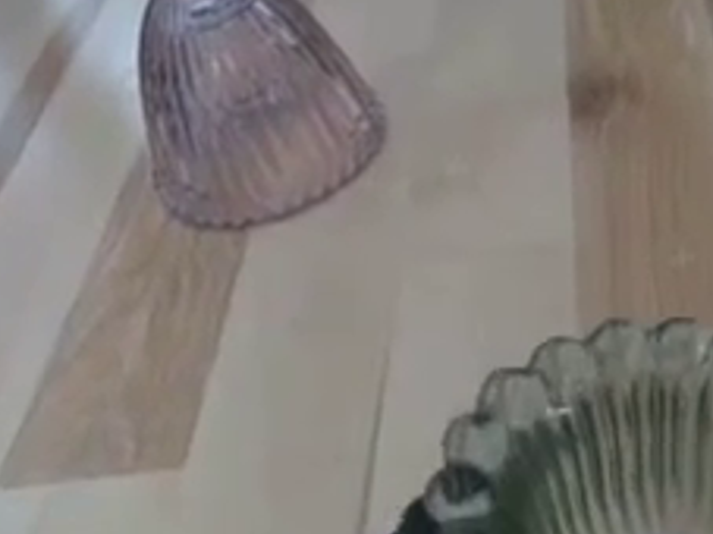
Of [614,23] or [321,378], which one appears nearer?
[321,378]

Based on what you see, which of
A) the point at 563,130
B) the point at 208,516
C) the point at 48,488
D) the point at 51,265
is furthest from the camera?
the point at 51,265

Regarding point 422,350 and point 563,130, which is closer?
point 422,350

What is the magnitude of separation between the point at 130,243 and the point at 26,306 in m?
0.030

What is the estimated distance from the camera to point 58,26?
15.88 inches

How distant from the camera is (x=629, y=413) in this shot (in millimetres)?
89

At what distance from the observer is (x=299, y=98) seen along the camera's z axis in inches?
10.91

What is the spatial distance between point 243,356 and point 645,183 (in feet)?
0.339

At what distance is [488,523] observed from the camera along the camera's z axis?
0.081 metres

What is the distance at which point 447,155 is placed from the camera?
0.275 m

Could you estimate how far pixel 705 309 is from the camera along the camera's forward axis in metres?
0.206

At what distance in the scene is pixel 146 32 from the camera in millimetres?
277

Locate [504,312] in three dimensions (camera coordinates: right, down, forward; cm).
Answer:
(3.3, 1.0, 22.5)

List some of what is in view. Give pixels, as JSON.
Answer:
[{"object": "greenish glass candle stick holder", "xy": [658, 529]}]

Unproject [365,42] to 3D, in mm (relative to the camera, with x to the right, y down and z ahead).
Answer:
(5, -70, 332)

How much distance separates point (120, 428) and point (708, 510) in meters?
0.170

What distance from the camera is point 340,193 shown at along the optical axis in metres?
0.276

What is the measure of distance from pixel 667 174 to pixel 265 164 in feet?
0.341
